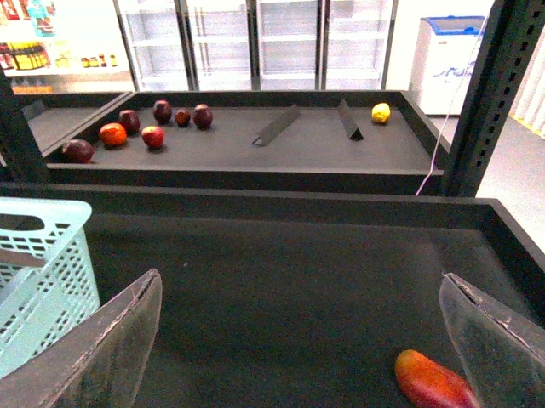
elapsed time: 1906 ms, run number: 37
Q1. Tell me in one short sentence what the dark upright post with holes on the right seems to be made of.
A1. It seems to be made of metal.

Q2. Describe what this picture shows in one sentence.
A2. Two gripper fingers reach over a dark bin holding a reddish item, with a pale basket on the left, a tray of round produce beyond it, and shelving in the background.

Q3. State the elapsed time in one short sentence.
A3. The elapsed time is 1906 ms.

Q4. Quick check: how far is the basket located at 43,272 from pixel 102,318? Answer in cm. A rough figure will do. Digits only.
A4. 42

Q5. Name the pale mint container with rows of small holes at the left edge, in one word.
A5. Basket

